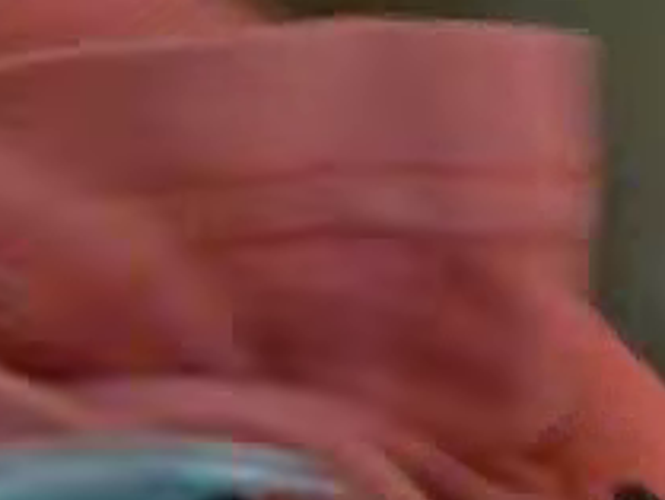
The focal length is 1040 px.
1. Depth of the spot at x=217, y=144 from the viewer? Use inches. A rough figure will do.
4
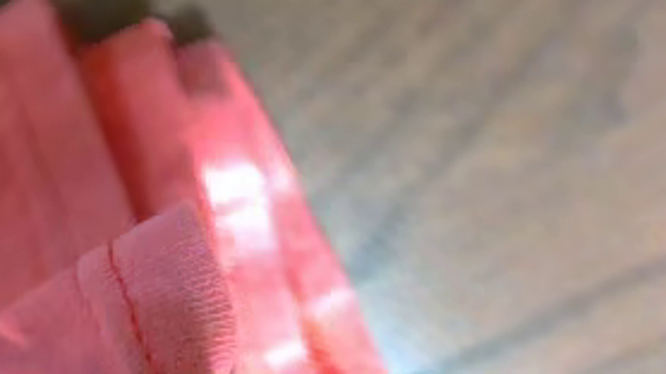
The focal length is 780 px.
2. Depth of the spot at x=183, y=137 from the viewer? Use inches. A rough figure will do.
7
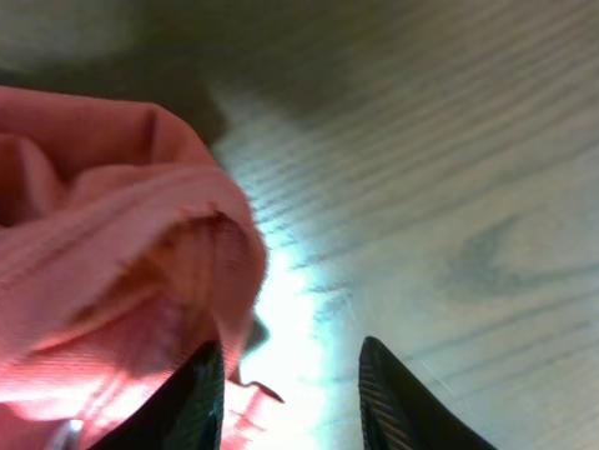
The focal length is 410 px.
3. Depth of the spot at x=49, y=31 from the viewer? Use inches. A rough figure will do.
5
